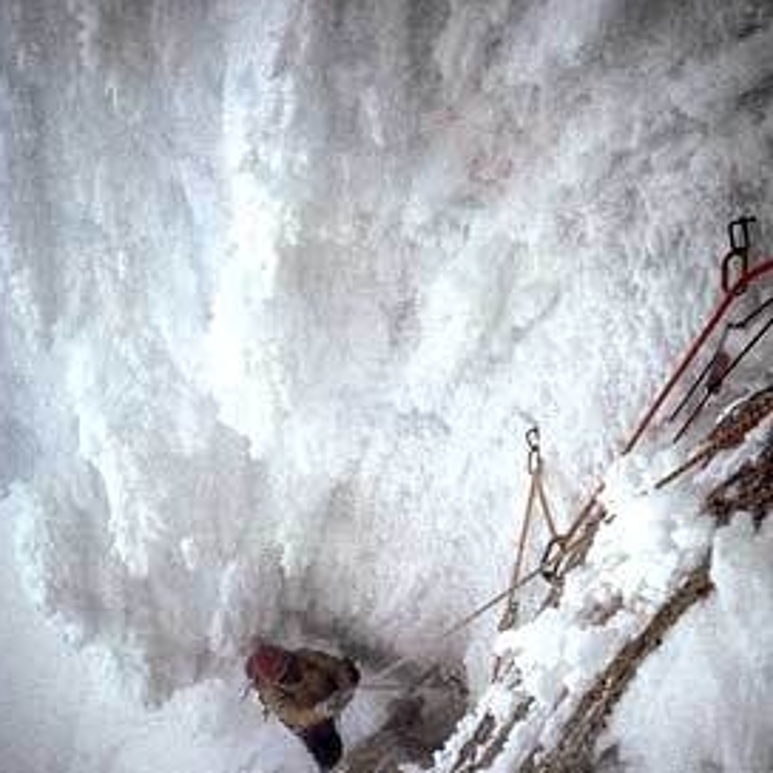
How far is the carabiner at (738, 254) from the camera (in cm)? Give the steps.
Edges: (740, 214), (730, 289)
Real span ≈ 38.0 cm
Apparent span = sqrt((740 - 730)^2 + (289 - 214)^2) = 76 px
Focal length ≈ 800 px
Distance from the camera = focal length * real span / apparent span = 800 * 38.0 / 76 = 400.0 cm
